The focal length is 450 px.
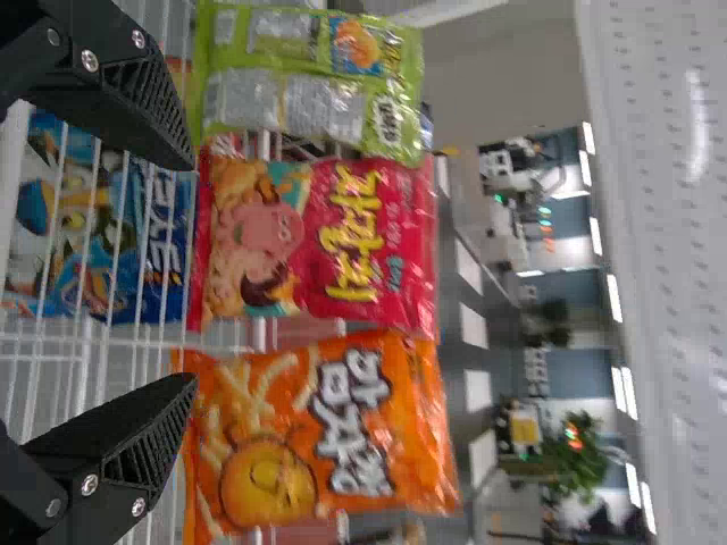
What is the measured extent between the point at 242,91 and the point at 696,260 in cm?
39.2

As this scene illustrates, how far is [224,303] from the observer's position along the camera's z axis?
1.240 feet

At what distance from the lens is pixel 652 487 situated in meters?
0.315

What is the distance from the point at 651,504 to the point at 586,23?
0.397m

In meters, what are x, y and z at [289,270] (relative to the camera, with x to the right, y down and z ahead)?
(-0.066, 0.001, 0.372)

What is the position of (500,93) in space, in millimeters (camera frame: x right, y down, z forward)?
(599, -804, 2027)

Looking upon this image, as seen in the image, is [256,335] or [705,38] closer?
[705,38]

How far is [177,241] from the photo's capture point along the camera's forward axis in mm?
442

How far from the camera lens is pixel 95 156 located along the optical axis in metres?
0.430

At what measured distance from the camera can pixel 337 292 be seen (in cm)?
37.4

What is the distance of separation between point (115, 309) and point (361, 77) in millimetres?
321

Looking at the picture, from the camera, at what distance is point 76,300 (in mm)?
424

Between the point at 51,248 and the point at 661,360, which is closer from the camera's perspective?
the point at 661,360

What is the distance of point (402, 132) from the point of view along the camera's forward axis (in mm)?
422

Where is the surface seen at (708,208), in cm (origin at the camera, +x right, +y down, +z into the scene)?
(25.7, -4.7, 33.5)

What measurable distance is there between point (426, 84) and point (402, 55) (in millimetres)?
1656

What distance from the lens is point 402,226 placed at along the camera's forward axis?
0.395m

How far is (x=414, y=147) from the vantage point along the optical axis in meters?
0.428

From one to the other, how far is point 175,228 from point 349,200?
0.183 metres

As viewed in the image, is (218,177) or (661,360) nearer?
(661,360)

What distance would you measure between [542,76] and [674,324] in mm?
1887
